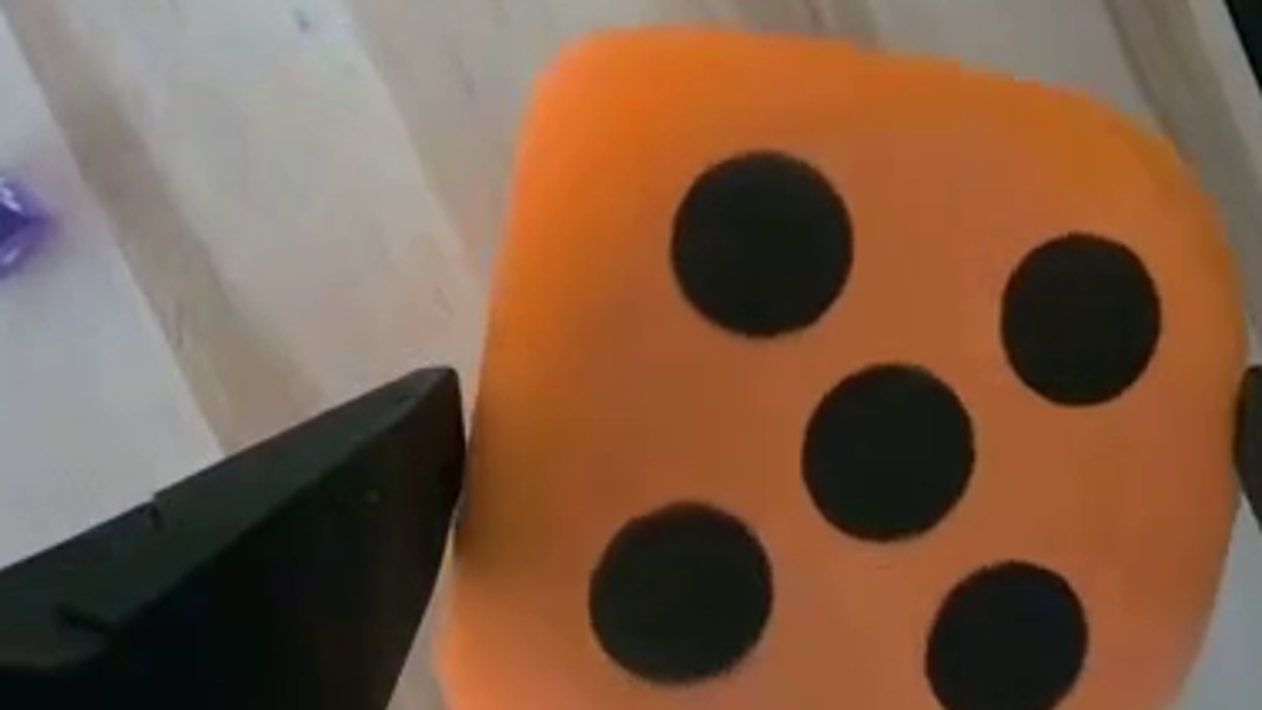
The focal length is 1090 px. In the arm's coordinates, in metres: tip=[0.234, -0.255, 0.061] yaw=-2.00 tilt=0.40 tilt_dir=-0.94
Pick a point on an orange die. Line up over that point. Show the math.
Orange die: at (855, 504)
Where the gripper would land: (855, 406)
Gap right in the image ≈ -0.002 m
Gap up in the image ≈ -0.007 m
Image right, in the arm's axes = (cos(yaw), sin(yaw)) = (cos(-2.00), sin(-2.00)) = (-0.416, -0.909)
Image up, in the arm's axes = (-sin(yaw), cos(yaw)) = (0.909, -0.416)
Move = gap right · image right + gap up · image up = -0.002 · (-0.416, -0.909) + (-0.007) · (0.909, -0.416) = (-0.006, 0.005) m
New position = tip + move = (0.234, -0.255) + (-0.006, 0.005) = (0.228, -0.250) m
Length of the move = √((-0.006)² + 0.005²) = 0.008 m
Lined up already (within 0.02 m)? 0.008 < 0.02, so yes
